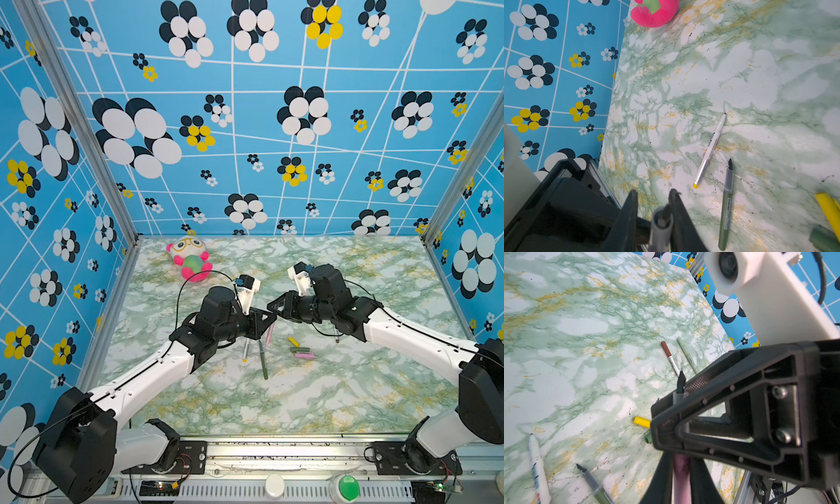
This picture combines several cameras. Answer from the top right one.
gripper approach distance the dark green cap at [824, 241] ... 1.6 cm
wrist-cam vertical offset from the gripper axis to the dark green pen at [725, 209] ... 13.5 cm down
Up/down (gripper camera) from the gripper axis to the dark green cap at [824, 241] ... Down
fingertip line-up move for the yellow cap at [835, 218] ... 17.5 cm to the right, 6.7 cm down
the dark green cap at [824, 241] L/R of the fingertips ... Right
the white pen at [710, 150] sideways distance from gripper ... 9.6 cm to the right
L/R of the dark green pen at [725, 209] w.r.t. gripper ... Right
